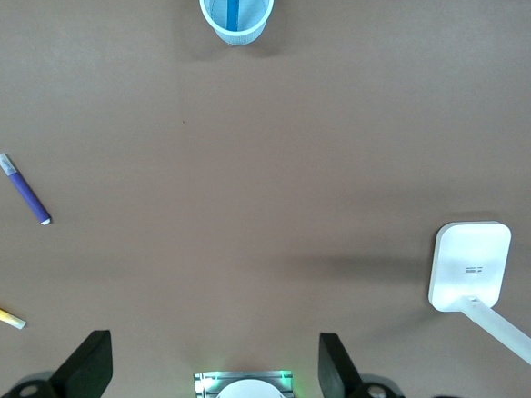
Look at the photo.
Tell me the horizontal and vertical moves to align the end effector with the blue marker at x=234, y=8. Report lengths in cm. Leave out the unit. Positive means right and down. (0.3, -29.3)
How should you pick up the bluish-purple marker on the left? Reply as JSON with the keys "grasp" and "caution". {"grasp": "close the jaws across the middle of the barrel", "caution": "grip gently so it doesn't roll or slip"}
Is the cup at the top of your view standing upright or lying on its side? It is standing upright.
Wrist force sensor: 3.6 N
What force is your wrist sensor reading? My wrist force sensor reads 3.6 N.
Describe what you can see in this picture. Black gripper fingers are at the bottom edge, above a plain brownish-grey surface with a light blue cup at the top, a bluish-purple marker and the end of a yellow item on the left, and a white rounded-square object with an arm on the right.
whats the distance to the blue cup at x=258, y=26 from the gripper fingers
Report lengths in cm. Leave out the unit. 39.4
